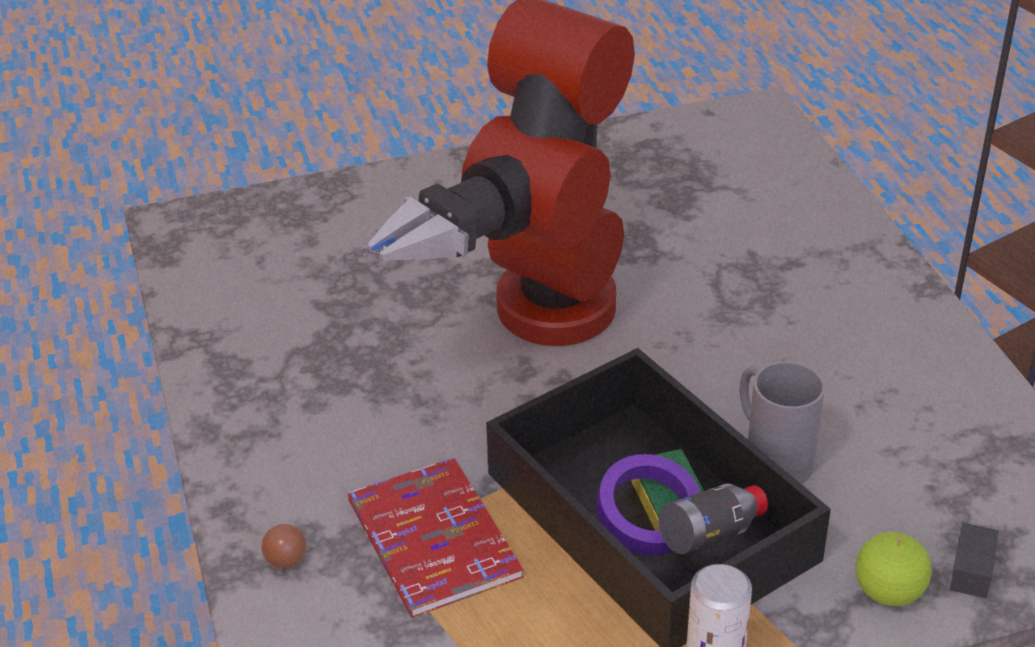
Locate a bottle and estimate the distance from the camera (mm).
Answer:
[710,516], 1553 mm

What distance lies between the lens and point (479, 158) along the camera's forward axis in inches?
66.29

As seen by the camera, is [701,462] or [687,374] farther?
[687,374]

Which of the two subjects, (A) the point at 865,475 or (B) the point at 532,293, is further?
(B) the point at 532,293

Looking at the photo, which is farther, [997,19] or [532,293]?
[997,19]

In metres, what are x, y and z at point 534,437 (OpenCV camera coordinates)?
(0.018, 0.122, 1.736)

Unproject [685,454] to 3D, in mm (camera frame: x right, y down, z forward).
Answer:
(180, 141, 1748)

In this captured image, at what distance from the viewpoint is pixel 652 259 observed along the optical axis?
2020mm

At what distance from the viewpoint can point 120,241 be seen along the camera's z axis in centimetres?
335.6

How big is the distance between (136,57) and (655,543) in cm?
270.8

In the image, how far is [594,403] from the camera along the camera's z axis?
1.767 metres

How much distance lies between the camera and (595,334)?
1900 millimetres

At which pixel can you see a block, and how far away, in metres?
(974, 560), 1.588 metres

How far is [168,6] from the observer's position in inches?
162.33

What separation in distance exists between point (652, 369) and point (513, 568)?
0.277 m

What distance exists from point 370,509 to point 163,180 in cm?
200.4

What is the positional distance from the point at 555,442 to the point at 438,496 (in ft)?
0.492

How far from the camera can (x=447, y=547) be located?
164.0cm

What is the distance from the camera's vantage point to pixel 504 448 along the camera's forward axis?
1675mm
